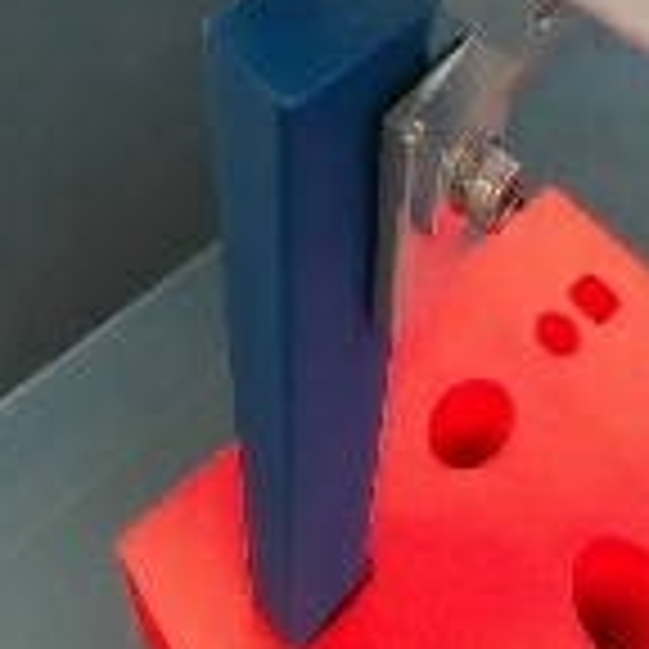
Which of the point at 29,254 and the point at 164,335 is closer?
the point at 29,254

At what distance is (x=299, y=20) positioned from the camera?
0.368 ft

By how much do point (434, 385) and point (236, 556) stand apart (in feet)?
0.296

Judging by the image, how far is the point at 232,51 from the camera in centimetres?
10.9

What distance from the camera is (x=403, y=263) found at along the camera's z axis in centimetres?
12.9

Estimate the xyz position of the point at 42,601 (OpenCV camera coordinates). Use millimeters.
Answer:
(-109, 81, 268)

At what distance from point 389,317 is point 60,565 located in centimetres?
19.6

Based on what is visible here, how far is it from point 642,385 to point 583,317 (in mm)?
31

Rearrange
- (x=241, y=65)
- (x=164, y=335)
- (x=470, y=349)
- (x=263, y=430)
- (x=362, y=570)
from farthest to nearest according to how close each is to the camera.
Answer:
(x=164, y=335)
(x=470, y=349)
(x=362, y=570)
(x=263, y=430)
(x=241, y=65)

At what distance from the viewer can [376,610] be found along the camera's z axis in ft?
0.722

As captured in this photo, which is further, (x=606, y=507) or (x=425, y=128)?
(x=606, y=507)

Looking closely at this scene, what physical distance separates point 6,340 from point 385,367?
0.215 metres

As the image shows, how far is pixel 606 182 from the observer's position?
1.224ft

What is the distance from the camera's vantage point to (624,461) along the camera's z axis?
0.254 m

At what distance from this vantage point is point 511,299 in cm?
29.3

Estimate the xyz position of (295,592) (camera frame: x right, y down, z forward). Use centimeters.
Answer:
(-0.8, 5.4, 18.6)

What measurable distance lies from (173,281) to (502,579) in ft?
0.665

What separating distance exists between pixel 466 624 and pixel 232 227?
0.456ft

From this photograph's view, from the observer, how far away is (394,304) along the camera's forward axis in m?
0.135

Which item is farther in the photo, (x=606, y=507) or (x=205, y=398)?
(x=205, y=398)

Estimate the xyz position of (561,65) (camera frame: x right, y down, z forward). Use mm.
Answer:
(129, -106, 388)

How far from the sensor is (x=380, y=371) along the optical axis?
16.0 cm

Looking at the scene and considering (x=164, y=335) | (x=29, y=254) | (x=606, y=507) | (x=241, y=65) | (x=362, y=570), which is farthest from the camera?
(x=164, y=335)
